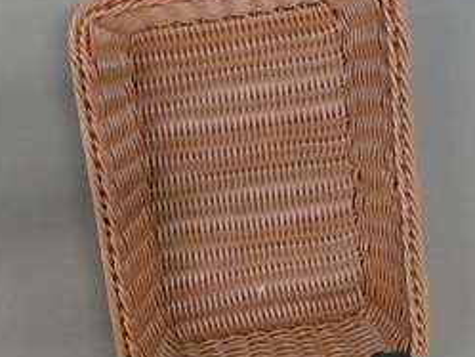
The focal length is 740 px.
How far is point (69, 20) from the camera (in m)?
0.593
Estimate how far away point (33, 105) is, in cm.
60.6
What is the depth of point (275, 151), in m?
0.604
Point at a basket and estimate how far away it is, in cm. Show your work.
Location: (245, 113)
Opposite edges: (95, 212), (415, 167)
Apparent span = √((415 - 95)² + (212 - 167)²) = 323 px
Actual span ≈ 24.1 cm
Depth = focal length · actual span / apparent span = 740 · 24.1 / 323 = 55.2 cm
